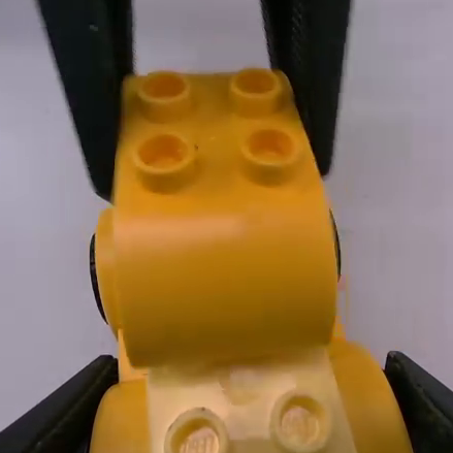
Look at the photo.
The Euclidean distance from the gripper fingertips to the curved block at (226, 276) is 0.043 metres.
